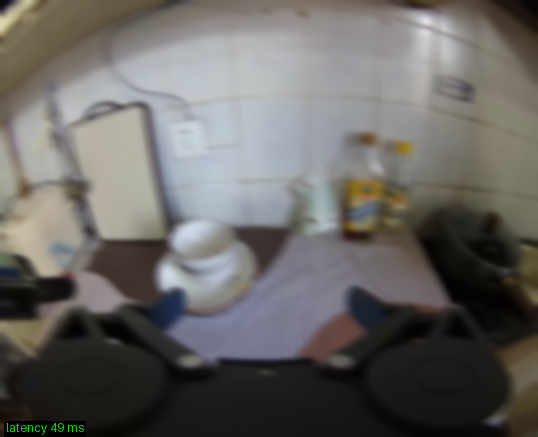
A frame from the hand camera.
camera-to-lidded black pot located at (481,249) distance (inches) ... 15.1
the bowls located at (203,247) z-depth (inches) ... 17.2
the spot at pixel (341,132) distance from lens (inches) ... 19.5
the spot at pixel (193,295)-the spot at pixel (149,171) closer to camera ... spot at pixel (193,295)
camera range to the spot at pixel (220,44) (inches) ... 15.7
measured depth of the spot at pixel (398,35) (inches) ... 13.4
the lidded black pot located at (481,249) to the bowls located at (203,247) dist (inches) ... 22.3
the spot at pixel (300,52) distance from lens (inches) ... 15.8
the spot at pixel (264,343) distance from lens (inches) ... 14.9
